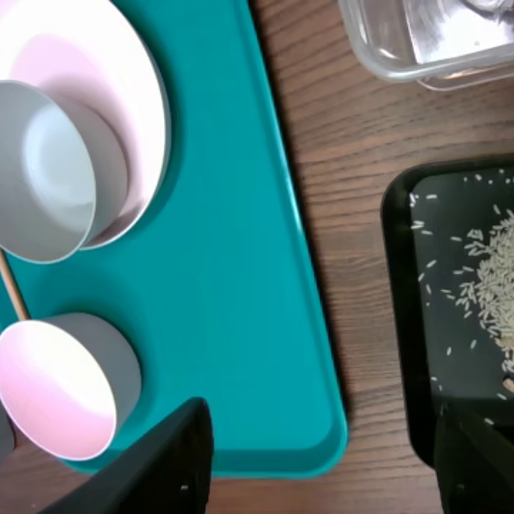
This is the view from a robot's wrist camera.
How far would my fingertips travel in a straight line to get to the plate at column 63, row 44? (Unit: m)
0.343
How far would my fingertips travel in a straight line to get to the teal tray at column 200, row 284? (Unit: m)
0.267
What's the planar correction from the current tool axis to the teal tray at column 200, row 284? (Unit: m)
0.092 left, 0.092 down
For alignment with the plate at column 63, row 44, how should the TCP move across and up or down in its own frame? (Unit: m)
0.183 left, 0.072 up
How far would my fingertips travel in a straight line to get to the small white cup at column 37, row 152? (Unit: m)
0.354
